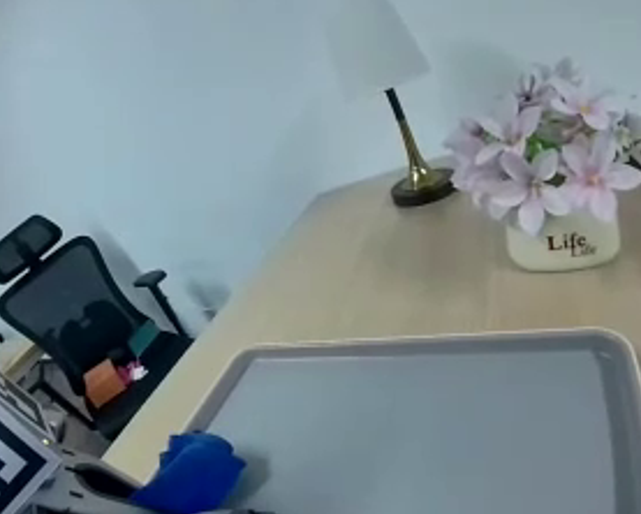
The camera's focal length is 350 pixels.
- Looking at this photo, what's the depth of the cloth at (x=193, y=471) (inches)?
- 9.0in
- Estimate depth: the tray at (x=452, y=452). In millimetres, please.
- 214mm
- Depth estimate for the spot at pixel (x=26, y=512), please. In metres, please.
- 0.118m
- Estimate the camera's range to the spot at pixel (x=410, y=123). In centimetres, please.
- 85.9cm
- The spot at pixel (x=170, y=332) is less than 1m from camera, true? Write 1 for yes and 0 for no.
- 0
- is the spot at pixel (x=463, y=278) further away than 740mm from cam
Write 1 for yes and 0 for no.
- 0
